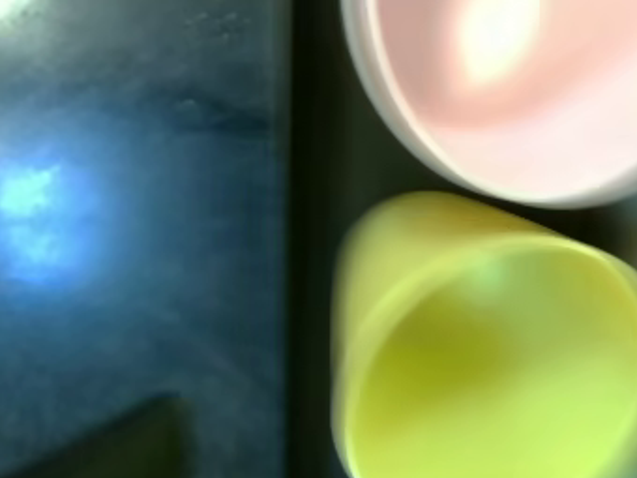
Q1. What is the distance between the camera and the spot at (x=59, y=443)?
A1. 21.4 centimetres.

Q2. what is distance between the spot at (x=469, y=379) and the spot at (x=188, y=34)
A2. 12.3 centimetres.

Q3. Which of the spot at (x=188, y=34) and the spot at (x=606, y=111) is at the greater distance from the camera?
A3. The spot at (x=188, y=34).

Q4. The spot at (x=469, y=379) — depth?
A4. 15.0 centimetres.

Q5. Of the spot at (x=96, y=278) and the spot at (x=418, y=418), which one is farther from the camera?
A5. The spot at (x=96, y=278).

Q6. What's the spatial distance between the spot at (x=96, y=278) and the spot at (x=418, y=418)?
A6. 11.1 centimetres.

